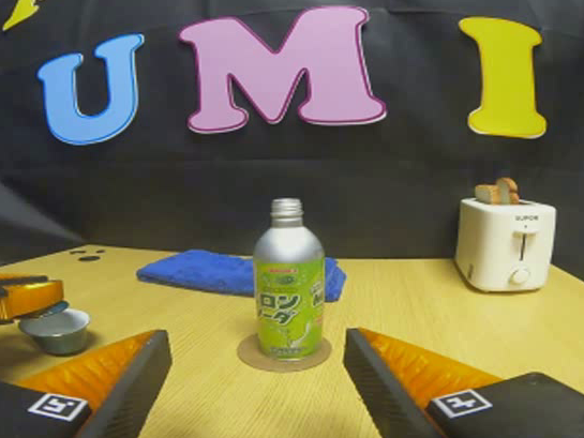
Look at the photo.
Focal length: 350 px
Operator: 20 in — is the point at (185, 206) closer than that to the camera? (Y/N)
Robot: N
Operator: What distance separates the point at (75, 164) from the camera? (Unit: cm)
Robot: about 66.7 cm
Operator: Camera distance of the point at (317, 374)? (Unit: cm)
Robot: about 30.1 cm
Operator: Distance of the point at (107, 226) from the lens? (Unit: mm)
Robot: about 730 mm
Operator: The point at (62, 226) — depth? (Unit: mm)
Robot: about 716 mm
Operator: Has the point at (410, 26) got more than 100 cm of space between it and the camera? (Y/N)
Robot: N
